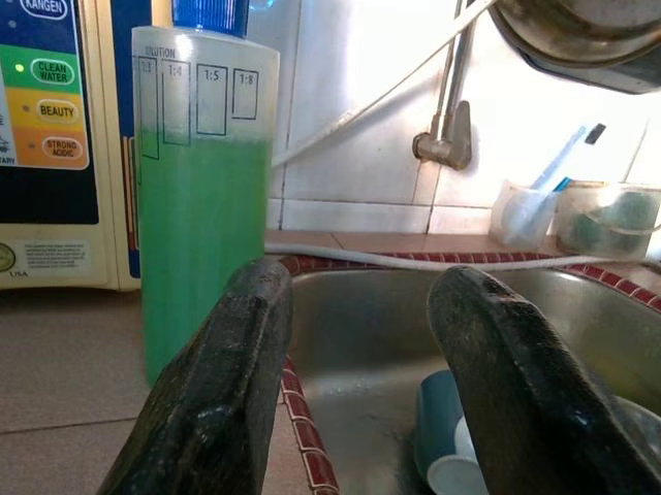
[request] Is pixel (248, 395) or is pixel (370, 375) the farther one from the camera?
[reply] Pixel (370, 375) is further.
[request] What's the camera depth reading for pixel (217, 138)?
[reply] It's about 166 millimetres away.
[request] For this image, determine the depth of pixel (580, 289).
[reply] Roughly 484 millimetres from the viewpoint.
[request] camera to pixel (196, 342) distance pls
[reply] Maybe 68 millimetres.
